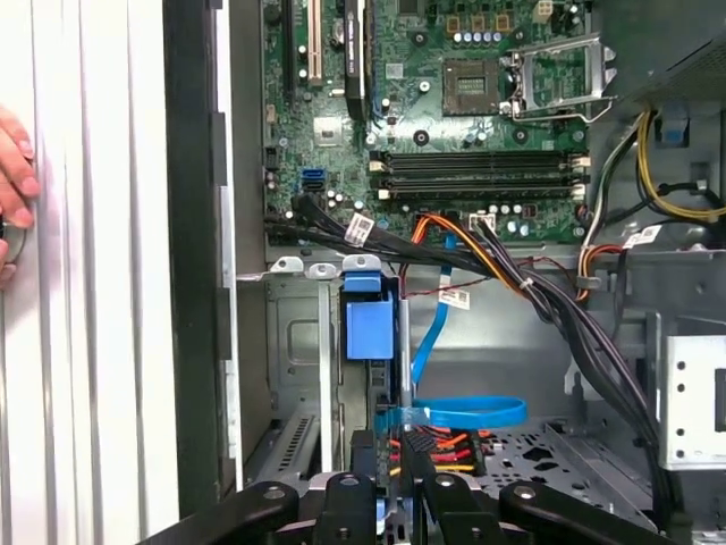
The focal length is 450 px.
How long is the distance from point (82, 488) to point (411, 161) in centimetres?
38.6

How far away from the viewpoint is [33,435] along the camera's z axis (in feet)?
1.246

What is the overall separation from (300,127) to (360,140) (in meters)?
0.047

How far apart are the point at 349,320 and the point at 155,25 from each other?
32.2 centimetres

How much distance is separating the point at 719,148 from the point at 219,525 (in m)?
0.426

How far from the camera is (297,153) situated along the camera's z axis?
1.135 feet

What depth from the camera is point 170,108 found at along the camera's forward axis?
19.0 centimetres

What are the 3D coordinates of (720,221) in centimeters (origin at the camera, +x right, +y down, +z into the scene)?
(26.7, -4.2, 32.9)

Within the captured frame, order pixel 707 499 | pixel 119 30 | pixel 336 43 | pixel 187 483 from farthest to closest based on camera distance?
pixel 119 30
pixel 336 43
pixel 707 499
pixel 187 483

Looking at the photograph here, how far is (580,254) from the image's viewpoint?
1.091 ft

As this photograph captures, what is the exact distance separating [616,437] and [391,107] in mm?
290

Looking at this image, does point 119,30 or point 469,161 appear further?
point 119,30

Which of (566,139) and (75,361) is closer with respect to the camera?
(566,139)

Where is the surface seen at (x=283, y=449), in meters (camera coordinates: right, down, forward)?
(-0.051, 0.110, 0.291)

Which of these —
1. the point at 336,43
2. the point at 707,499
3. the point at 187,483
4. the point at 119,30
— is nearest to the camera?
the point at 187,483

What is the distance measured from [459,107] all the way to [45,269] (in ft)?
1.195

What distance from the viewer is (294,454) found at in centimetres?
28.0

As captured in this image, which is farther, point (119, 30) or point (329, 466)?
point (119, 30)

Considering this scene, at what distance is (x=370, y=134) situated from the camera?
344 millimetres

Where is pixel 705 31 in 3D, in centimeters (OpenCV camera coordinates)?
(17.6, -12.7, 22.8)

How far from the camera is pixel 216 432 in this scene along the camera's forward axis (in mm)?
195

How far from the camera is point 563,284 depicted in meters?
0.349

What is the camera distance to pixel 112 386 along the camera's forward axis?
0.377 metres
